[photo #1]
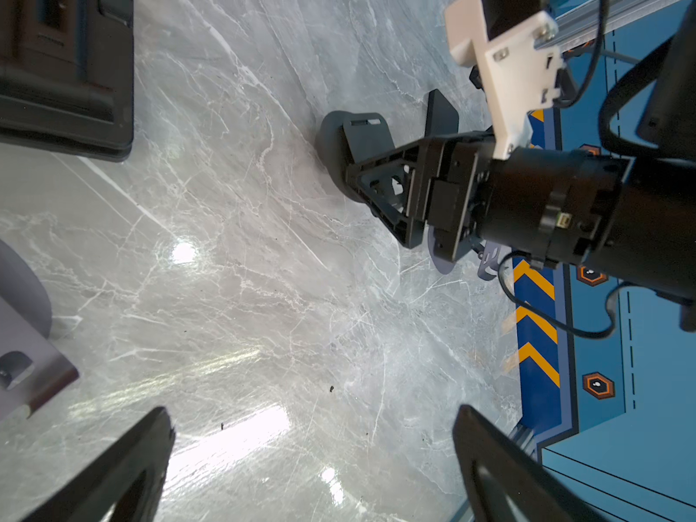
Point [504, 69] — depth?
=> 0.173 m
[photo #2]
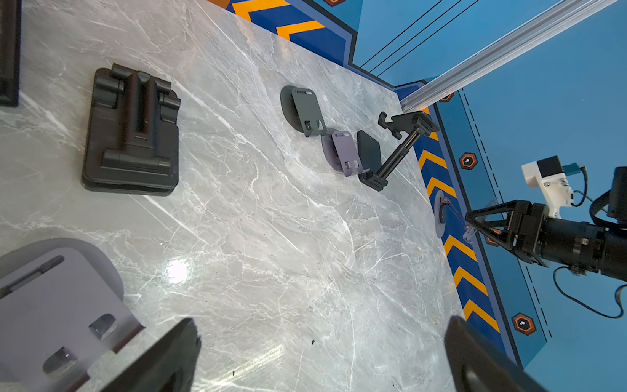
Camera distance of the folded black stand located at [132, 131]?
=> 0.228 m
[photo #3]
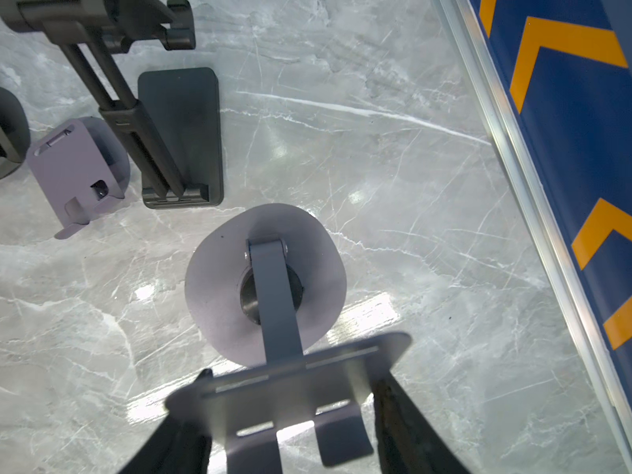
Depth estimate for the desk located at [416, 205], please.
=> 0.249 m
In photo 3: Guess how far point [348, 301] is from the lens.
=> 0.245 m
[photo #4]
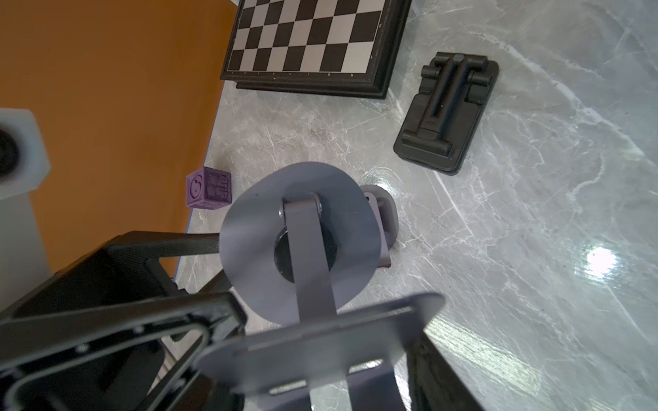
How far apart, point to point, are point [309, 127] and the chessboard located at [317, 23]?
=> 0.132 m
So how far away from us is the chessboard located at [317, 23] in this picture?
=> 0.358 m
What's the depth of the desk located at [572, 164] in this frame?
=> 0.233 m
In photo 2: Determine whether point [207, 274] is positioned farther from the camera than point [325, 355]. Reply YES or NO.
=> NO
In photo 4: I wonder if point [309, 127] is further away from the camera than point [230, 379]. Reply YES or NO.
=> YES
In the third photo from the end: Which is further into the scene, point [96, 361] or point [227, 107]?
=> Point [227, 107]
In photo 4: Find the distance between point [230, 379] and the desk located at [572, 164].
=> 0.299 m
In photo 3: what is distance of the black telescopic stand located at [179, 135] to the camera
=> 0.226 m
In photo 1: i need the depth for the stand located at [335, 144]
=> 0.239 m
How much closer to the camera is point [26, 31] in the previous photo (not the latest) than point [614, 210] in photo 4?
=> 0.108 m
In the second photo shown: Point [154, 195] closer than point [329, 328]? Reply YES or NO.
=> YES
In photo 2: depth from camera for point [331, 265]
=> 0.383 m
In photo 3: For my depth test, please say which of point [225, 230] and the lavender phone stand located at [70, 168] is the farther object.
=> The lavender phone stand located at [70, 168]
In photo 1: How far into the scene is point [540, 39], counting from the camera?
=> 0.172 m
